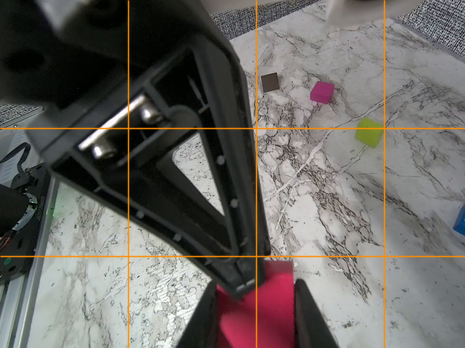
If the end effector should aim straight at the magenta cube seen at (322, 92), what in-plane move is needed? 0.108 m to the right / 0.031 m up
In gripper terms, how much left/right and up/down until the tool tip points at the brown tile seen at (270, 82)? 0.026 m to the right / 0.039 m up
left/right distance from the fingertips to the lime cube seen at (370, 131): 0.149 m to the right
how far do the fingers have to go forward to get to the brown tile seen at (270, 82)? 0.364 m
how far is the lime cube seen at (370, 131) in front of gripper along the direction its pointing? 0.214 m
